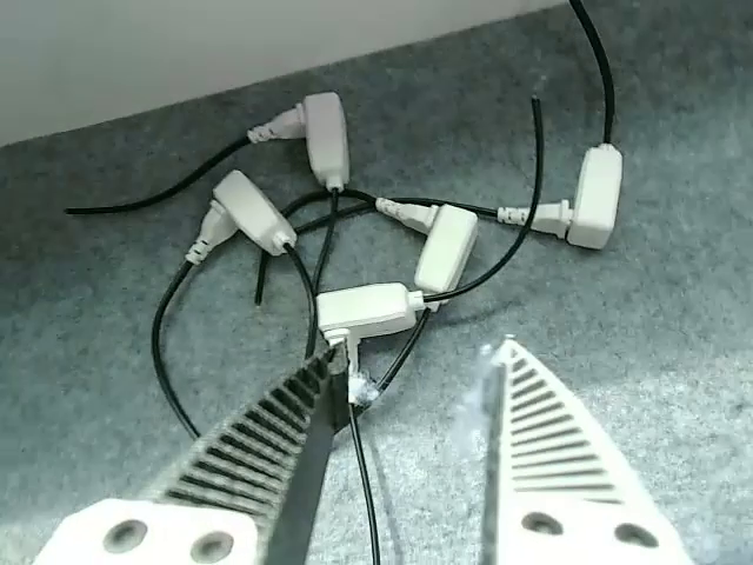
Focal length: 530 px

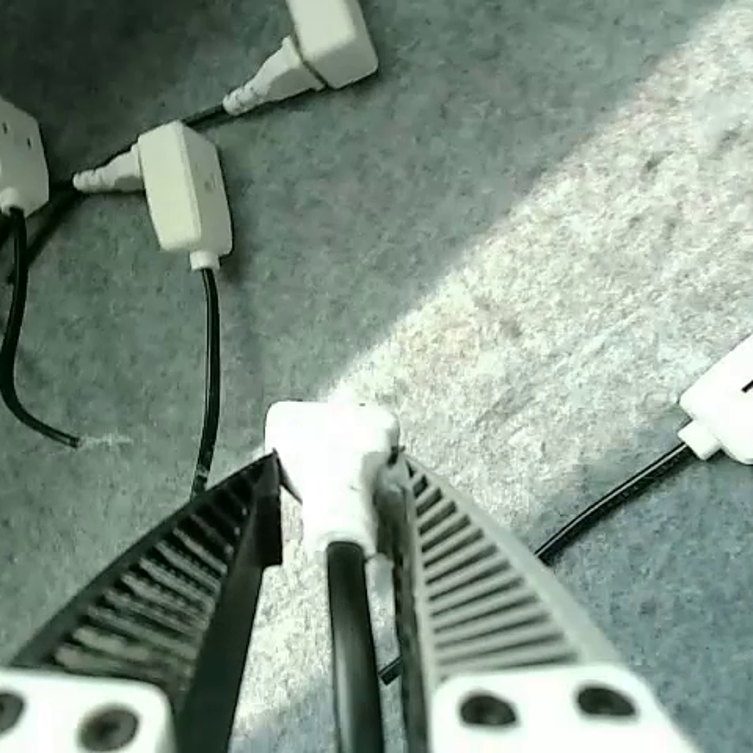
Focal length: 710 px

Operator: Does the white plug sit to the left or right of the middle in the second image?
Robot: left
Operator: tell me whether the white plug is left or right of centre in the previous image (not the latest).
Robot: left
